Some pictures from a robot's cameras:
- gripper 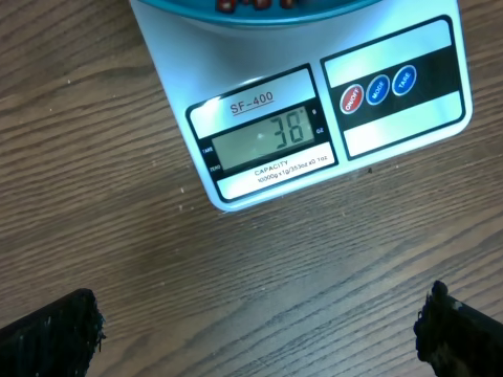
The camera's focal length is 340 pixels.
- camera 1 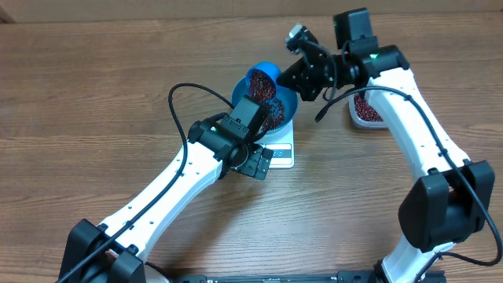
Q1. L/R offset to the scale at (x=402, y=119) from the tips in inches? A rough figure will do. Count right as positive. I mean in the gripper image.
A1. +3

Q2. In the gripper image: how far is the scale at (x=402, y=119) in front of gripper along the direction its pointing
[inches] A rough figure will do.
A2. 4

